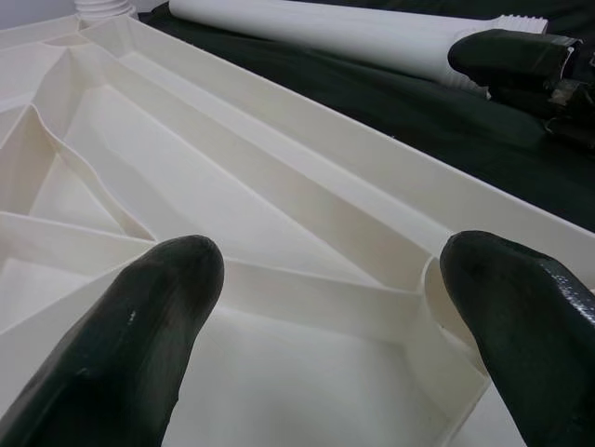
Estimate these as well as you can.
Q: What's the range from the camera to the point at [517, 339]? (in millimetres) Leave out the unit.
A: 72
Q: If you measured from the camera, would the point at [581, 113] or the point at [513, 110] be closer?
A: point at [581, 113]
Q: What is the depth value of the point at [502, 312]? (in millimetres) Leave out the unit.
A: 78
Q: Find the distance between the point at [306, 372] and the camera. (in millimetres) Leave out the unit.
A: 128
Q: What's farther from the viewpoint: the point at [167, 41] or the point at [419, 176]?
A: point at [167, 41]
